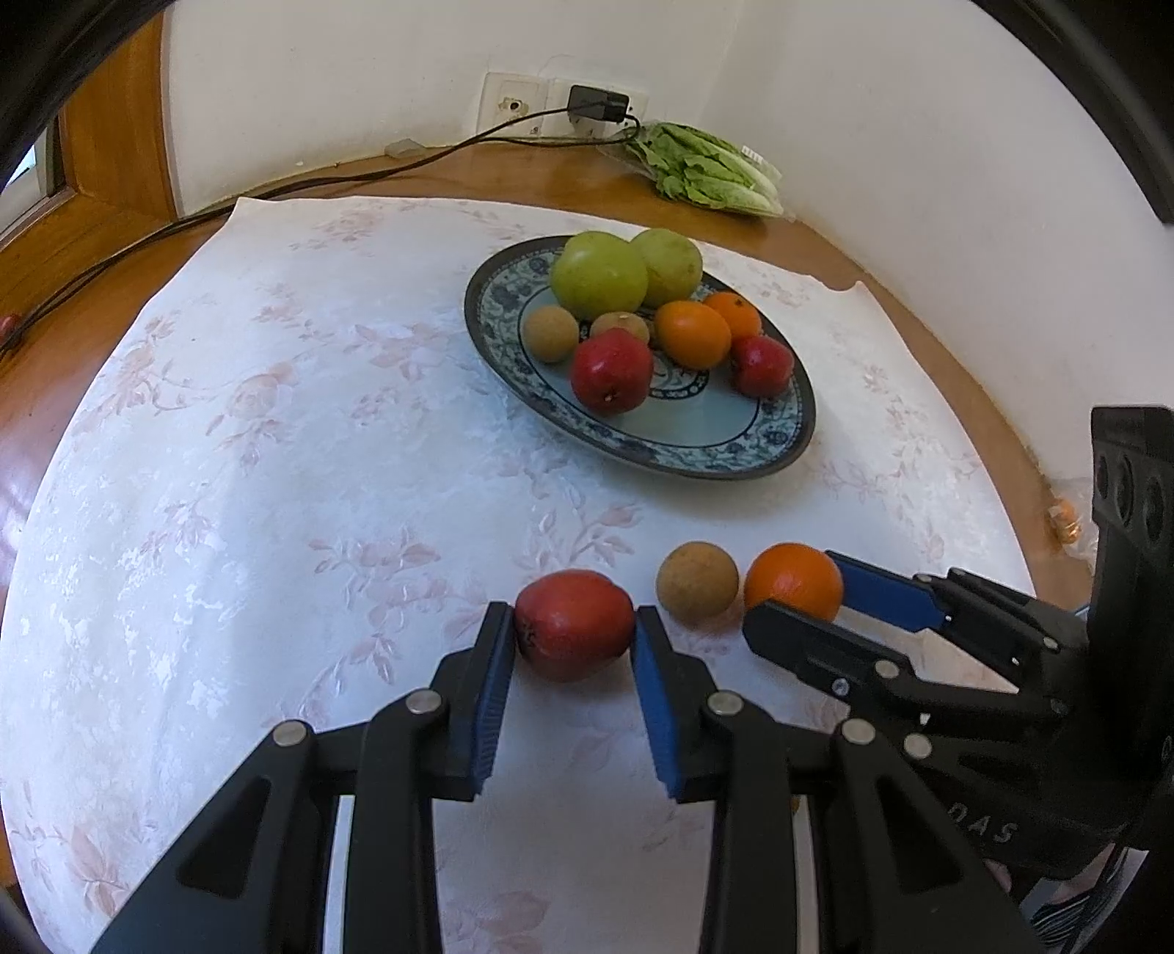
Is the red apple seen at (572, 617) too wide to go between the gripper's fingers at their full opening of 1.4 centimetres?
yes
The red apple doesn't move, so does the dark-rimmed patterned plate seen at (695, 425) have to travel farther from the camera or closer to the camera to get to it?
closer
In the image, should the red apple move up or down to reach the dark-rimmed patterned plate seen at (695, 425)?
up
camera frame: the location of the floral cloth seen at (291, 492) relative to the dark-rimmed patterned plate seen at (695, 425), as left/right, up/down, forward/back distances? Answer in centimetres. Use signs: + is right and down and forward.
(-14.7, +2.9, -5.4)
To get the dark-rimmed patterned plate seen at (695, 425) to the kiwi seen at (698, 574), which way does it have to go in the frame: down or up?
down
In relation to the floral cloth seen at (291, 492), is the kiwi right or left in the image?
right
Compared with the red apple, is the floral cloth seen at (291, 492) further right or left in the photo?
left
